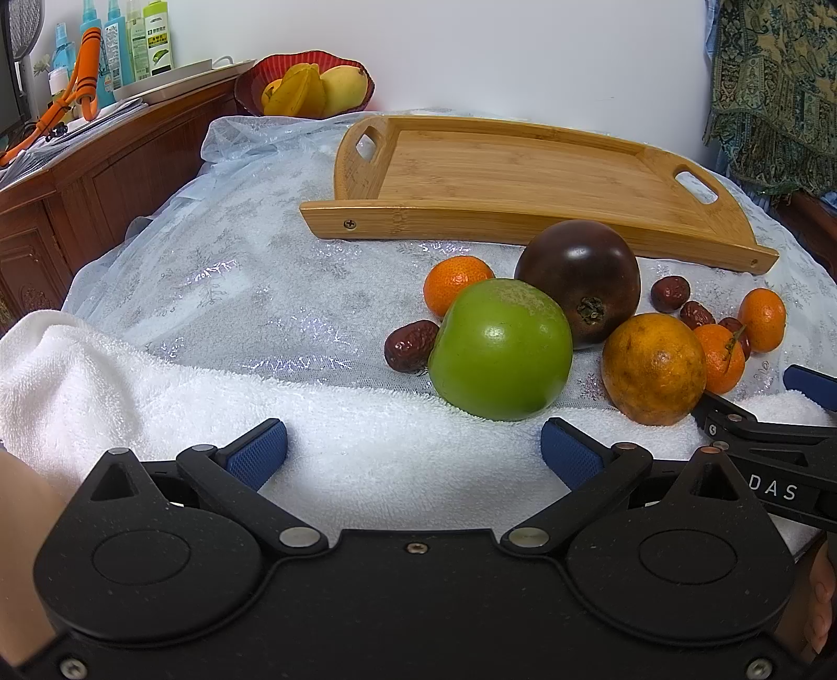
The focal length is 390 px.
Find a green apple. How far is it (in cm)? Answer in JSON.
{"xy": [501, 357], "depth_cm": 13.3}
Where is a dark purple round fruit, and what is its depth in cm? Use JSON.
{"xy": [579, 263], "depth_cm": 16.2}
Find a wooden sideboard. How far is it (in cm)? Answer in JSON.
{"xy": [100, 192], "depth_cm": 27.2}
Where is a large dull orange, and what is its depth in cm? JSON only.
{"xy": [652, 357], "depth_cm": 13.9}
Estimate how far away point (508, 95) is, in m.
0.636
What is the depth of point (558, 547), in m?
0.057
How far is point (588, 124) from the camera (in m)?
0.657
